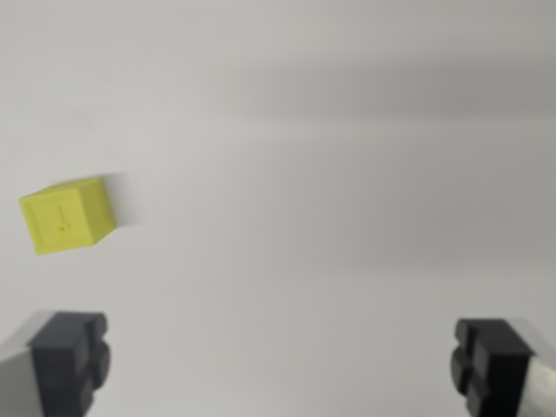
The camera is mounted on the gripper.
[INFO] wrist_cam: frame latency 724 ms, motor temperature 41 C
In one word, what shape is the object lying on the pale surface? Cube
How far is the spot at column 323, row 287 located from the yellow cube at pixel column 69, row 215? ~25.6cm
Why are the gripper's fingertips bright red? They aren't red; they're dark grey or black.
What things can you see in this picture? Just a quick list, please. A yellow cube and two dark gripper fingers
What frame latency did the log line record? 724 ms
